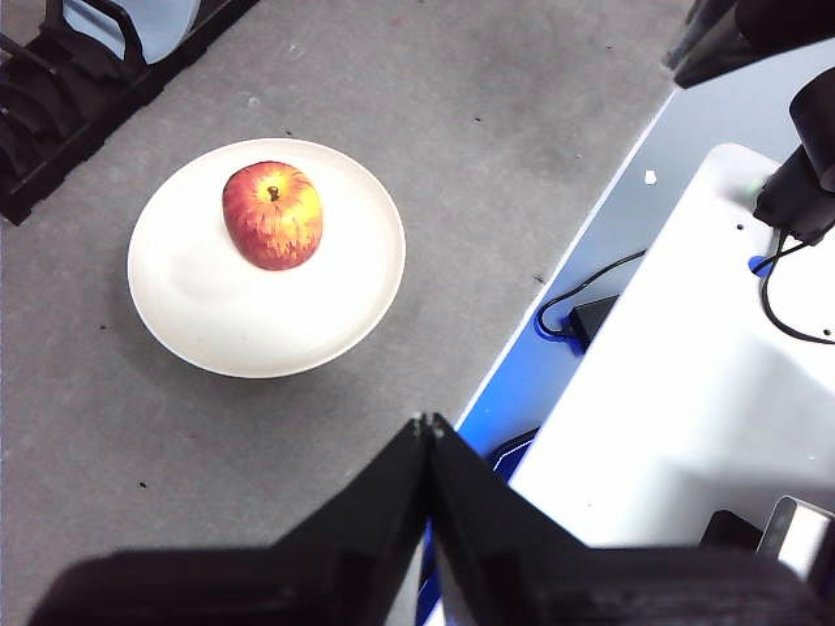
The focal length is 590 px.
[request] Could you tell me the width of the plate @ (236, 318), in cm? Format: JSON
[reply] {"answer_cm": 20.0}
